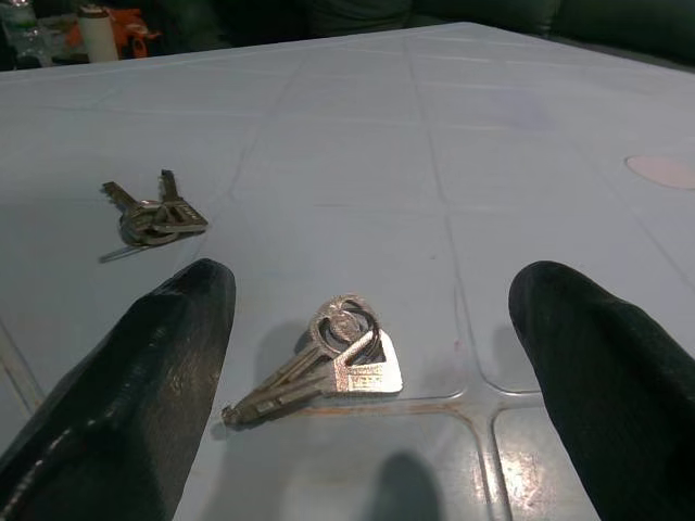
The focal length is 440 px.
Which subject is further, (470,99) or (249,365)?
(470,99)

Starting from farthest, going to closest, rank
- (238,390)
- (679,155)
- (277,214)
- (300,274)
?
(679,155)
(277,214)
(300,274)
(238,390)

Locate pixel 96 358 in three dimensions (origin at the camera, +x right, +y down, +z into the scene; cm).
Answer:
(-3.5, 1.5, 6.2)

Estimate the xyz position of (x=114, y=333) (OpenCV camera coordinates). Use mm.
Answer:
(-35, 12, 67)

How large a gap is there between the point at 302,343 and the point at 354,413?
0.029 meters

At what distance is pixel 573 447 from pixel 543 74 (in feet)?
1.562

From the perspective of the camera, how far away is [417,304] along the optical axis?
0.165m

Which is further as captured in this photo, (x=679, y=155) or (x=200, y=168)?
(x=679, y=155)

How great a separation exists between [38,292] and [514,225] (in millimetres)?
201

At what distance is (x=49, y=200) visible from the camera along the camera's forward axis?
0.196 metres

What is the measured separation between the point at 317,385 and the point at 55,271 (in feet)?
0.353

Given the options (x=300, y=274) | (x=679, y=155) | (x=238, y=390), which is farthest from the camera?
(x=679, y=155)

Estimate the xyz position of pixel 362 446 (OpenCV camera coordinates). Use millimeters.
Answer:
(5, 53, 120)

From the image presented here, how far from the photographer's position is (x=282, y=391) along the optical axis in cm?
12.7

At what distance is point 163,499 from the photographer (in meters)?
0.065

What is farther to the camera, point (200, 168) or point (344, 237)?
point (200, 168)

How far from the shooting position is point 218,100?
0.313 m

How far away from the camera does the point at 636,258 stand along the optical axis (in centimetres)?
20.2

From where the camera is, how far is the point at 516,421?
13.0 centimetres

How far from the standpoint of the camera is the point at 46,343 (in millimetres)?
137

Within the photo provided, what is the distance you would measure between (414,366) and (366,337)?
0.018 metres

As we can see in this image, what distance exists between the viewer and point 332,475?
0.371 feet

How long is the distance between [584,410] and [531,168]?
0.221m
